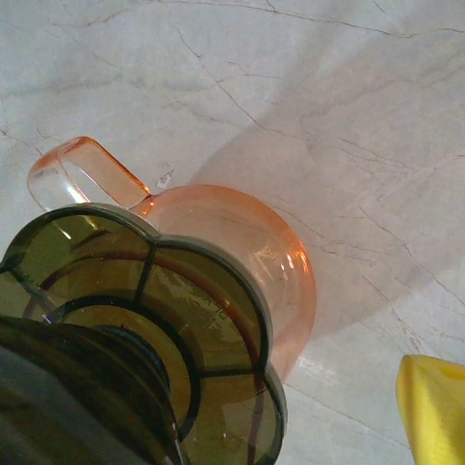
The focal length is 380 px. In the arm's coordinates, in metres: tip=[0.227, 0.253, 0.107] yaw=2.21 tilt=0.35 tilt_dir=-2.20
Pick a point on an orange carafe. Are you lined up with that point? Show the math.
Orange carafe: pixel (268, 262)
Spot straight below the gripper: (261, 371)
Error right in the image ≈ -0.005 m
Error up in the image ≈ 0.010 m
Image right, in the arm's axes = (cos(yaw), sin(yaw)) = (cos(2.21), sin(2.21)) = (-0.597, 0.803)
Image up, in the arm's axes = (-sin(yaw), cos(yaw)) = (-0.803, -0.597)
Move = error right × image right + error up × image up = -0.005 × (-0.597, 0.803) + 0.010 × (-0.803, -0.597) = (-0.005, -0.010) m
Target = tip + move = (0.227, 0.253) + (-0.005, -0.010) = (0.222, 0.243) m
Length of the move = √((-0.005)² + (-0.010)²) = 0.011 m
Lined up (within 0.02 m)? 0.011 < 0.02, so yes
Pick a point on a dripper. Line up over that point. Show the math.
Dripper: pixel (113, 320)
Spot straight below the gripper: (261, 371)
Error right in the image ≈ -0.038 m
Error up in the image ≈ 0.012 m
Image right, in the arm's axes = (cos(yaw), sin(yaw)) = (cos(2.21), sin(2.21)) = (-0.597, 0.803)
Image up, in the arm's axes = (-sin(yaw), cos(yaw)) = (-0.803, -0.597)
Move = error right × image right + error up × image up = -0.038 × (-0.597, 0.803) + 0.012 × (-0.803, -0.597) = (0.013, -0.038) m
Target = tip + move = (0.227, 0.253) + (0.013, -0.038) = (0.240, 0.215) m
Length of the move = √(0.013² + (-0.038)²) = 0.040 m
Already lined up (within 0.02 m)? 0.040 ≥ 0.02, so no
